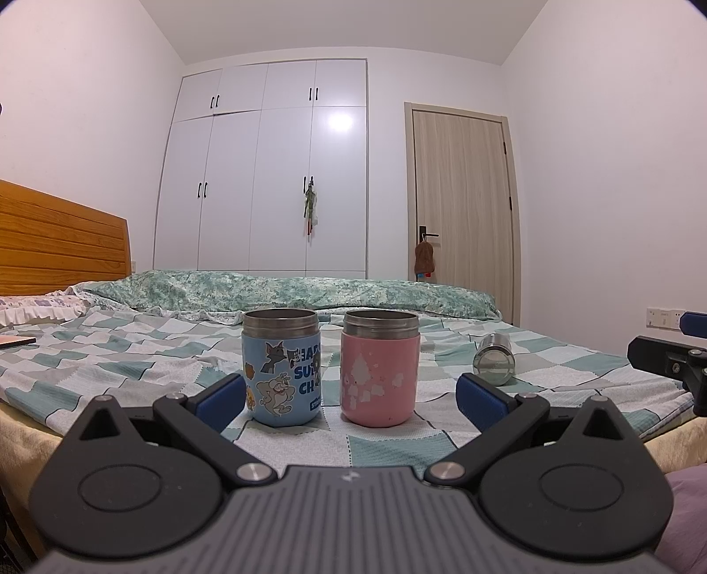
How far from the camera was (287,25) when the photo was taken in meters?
2.032

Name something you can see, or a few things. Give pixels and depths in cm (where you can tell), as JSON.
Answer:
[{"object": "bed", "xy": [133, 358]}, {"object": "pink cup", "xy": [379, 369], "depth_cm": 30.9}]

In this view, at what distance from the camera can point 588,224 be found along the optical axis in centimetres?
156.9

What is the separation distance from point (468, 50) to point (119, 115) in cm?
290.5

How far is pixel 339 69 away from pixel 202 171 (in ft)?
4.677

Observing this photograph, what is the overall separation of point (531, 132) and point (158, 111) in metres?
3.025

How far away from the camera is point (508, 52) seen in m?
2.153

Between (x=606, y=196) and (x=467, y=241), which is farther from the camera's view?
(x=467, y=241)

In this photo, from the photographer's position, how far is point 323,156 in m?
2.339

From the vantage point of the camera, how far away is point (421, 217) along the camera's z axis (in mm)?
2357

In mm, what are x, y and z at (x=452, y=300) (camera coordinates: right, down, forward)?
(370, 21, 1206)

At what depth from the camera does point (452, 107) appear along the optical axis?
235.7 cm

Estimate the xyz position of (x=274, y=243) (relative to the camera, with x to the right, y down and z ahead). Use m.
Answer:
(-0.575, -0.366, 2.335)

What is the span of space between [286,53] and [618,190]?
276.7cm

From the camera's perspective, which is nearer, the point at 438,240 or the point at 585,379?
the point at 585,379

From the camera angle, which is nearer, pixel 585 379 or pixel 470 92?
pixel 585 379

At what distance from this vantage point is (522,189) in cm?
233.0

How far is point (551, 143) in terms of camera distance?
184.7 cm
